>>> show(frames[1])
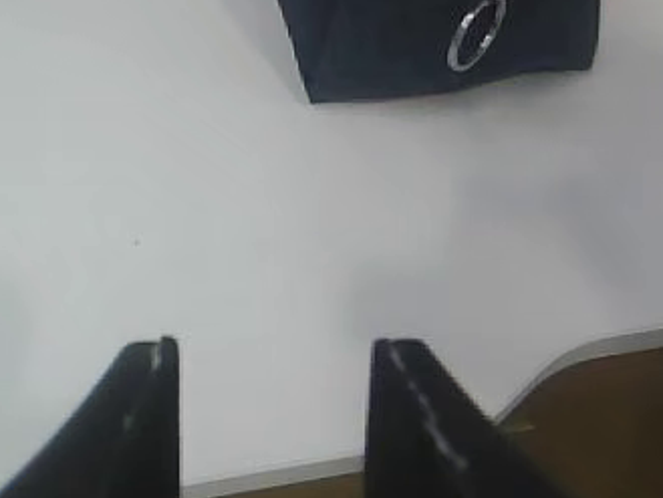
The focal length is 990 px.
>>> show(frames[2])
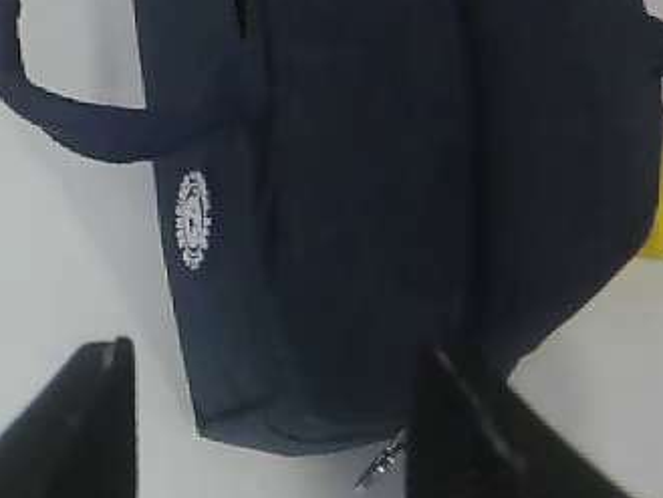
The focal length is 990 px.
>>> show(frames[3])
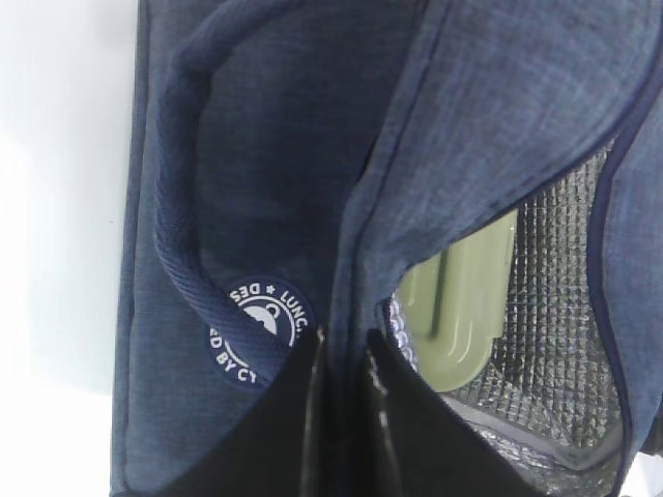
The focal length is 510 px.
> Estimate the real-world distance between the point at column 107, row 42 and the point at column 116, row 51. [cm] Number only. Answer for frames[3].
0.5
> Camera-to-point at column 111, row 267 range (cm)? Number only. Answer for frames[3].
23.5
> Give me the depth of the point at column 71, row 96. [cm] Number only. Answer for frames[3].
22.3
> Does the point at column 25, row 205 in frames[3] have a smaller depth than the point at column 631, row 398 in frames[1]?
Yes.
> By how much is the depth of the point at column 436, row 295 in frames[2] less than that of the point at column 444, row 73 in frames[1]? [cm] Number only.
12.8
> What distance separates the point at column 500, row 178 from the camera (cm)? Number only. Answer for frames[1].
38.8
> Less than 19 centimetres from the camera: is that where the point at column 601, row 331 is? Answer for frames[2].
No.
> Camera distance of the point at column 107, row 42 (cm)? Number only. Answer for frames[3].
23.1
